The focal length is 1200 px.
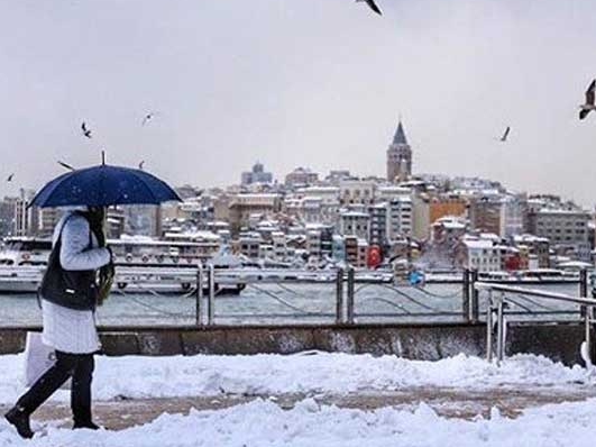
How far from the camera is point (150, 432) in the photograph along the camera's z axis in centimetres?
685

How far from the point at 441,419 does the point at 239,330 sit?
5279mm

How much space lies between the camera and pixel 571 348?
42.5 ft

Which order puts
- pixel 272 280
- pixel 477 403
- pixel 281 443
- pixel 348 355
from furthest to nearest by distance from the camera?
pixel 272 280
pixel 348 355
pixel 477 403
pixel 281 443

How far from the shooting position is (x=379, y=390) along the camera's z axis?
32.9 ft

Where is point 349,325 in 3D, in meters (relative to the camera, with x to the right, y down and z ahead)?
(0.57, 1.11, 13.12)

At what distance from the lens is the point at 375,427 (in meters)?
7.15

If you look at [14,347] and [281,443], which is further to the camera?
[14,347]

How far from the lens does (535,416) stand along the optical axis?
771 cm

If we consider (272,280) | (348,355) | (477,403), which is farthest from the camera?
(272,280)

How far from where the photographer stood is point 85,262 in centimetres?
715

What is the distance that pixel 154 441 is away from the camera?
659 cm

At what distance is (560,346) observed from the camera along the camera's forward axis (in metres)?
13.0

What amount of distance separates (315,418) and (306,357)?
4217mm

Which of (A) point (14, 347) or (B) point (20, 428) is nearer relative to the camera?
(B) point (20, 428)

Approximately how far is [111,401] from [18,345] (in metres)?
3.19

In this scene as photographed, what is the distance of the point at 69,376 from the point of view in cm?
744

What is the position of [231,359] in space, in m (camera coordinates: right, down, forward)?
(-0.62, 1.29, 11.29)

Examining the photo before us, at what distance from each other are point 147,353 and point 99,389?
2688mm

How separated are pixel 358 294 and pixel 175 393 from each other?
8361mm

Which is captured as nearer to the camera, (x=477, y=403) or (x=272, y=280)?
(x=477, y=403)

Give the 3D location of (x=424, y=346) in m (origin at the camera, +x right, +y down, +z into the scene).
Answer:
(1.37, 1.33, 12.94)

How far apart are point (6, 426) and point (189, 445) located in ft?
5.15
